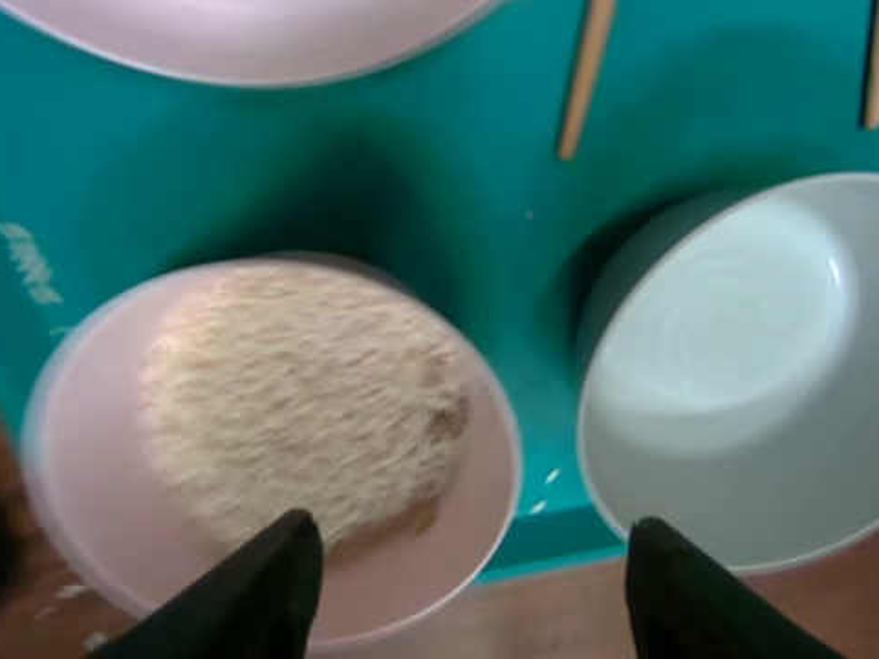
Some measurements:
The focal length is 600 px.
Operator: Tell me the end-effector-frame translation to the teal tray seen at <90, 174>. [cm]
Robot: 10.7 cm to the left, 3.9 cm up and 9.5 cm forward
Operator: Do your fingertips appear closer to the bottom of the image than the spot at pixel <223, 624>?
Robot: no
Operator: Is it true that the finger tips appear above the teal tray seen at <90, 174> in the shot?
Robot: no
